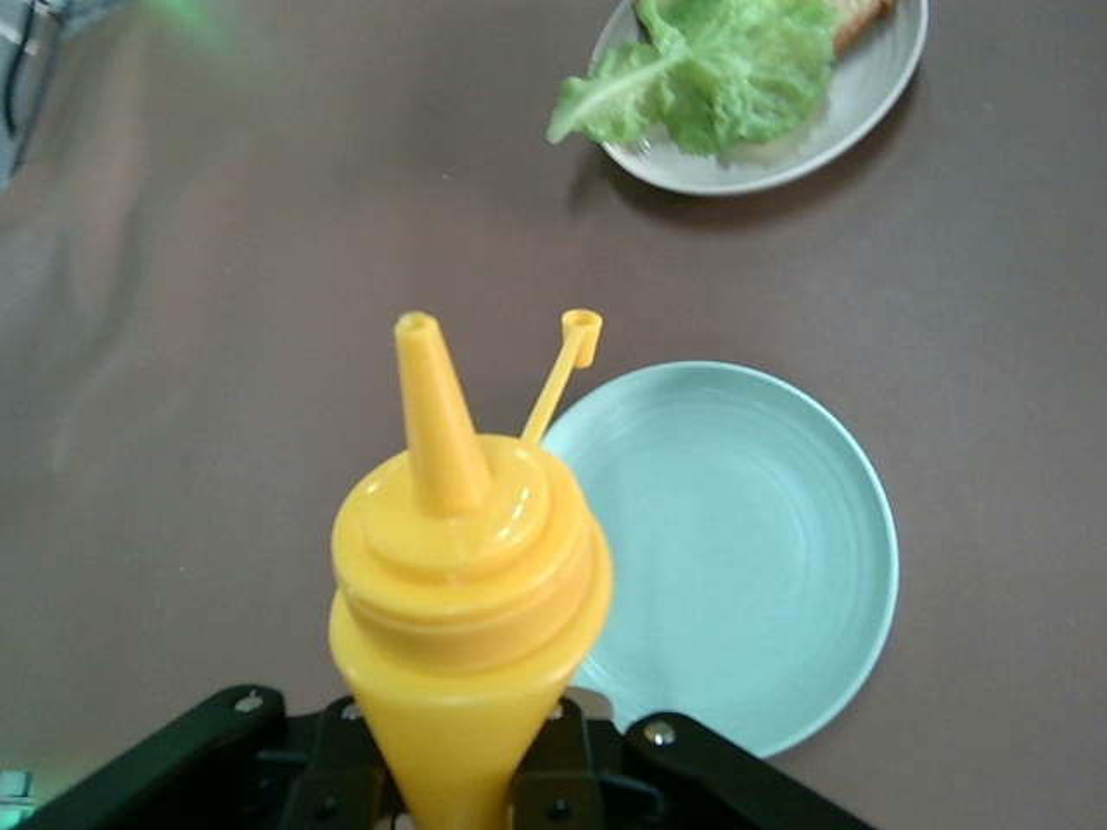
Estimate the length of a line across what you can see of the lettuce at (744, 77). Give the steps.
Physical size ≈ 13.9 cm
Endpoints: (590, 77), (829, 77)
Size in the image = 829 - 590 = 239 px
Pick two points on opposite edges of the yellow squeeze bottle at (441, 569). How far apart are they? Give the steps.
Physical size ≈ 4.2 cm
Endpoints: (336, 569), (609, 569)
Size in the image = 609 - 336 = 273 px
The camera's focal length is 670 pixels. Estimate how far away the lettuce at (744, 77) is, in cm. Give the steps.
Distance = focal length * physical size / size in the image = 670 * 13.9 / 239 = 39.0 cm
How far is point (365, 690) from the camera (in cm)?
9.5
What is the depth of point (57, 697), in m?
0.513
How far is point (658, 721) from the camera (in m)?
0.111
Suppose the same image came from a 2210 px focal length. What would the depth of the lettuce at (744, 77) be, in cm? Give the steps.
Distance = focal length * physical size / size in the image = 2210 * 13.9 / 239 = 128.5 cm
